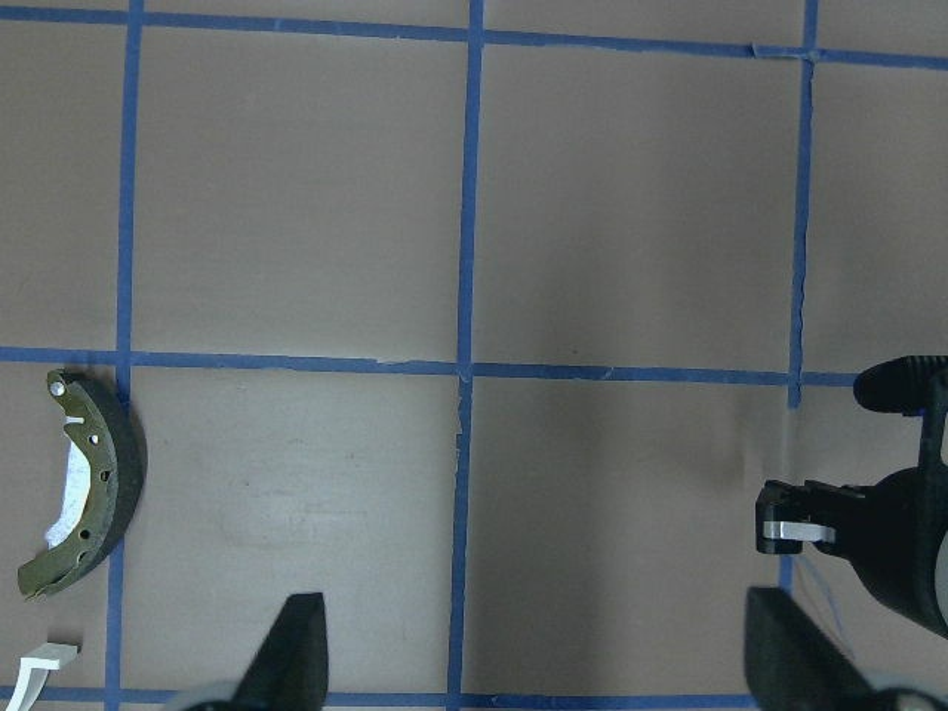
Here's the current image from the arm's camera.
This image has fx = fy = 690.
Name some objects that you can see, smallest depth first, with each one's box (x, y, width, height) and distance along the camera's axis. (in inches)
- curved metal brake shoe: [18, 370, 126, 228], 18.1 in
- white plastic clip: [6, 643, 73, 68], 18.2 in

